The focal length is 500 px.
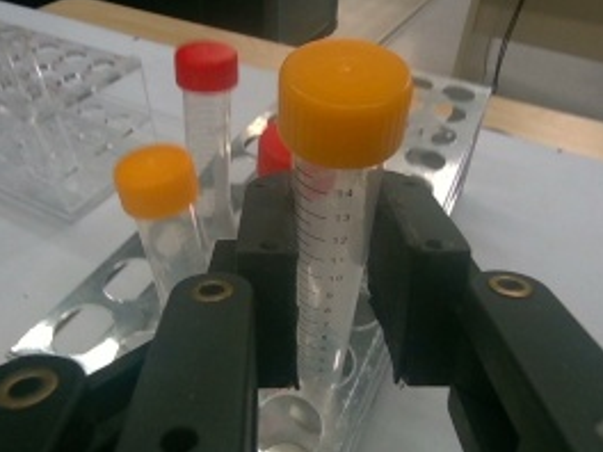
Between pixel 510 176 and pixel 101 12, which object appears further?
pixel 101 12

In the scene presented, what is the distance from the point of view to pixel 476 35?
4.829 feet

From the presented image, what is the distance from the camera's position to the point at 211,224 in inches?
7.55

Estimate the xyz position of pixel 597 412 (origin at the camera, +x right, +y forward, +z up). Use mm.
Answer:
(30, 51, -19)

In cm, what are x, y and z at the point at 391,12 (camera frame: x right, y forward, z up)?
(46.3, 253.5, 109.9)

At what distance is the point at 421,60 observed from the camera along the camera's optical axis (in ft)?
6.957

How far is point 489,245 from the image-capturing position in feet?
0.972

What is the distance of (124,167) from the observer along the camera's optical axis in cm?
12.8

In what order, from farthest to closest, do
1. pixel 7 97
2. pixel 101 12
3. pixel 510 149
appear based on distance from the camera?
pixel 101 12
pixel 510 149
pixel 7 97

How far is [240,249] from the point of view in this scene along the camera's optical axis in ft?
0.252

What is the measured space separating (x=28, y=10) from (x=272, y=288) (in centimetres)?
60.3

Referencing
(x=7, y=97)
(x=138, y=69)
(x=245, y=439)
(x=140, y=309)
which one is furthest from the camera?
(x=138, y=69)

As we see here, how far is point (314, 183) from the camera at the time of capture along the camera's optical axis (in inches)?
3.18

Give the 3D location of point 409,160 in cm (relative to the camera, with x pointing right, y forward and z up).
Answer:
(4.9, 22.6, 3.0)

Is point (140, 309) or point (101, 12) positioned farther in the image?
point (101, 12)

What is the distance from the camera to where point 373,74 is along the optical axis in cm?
7.2

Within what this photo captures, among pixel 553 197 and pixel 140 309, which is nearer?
pixel 140 309

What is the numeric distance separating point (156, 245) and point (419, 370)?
8.2cm

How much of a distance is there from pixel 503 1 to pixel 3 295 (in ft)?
4.818

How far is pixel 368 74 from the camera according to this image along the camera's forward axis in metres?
0.072

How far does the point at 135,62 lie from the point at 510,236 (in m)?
0.250

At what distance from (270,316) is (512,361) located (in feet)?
0.117

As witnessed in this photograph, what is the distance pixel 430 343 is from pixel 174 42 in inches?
20.81
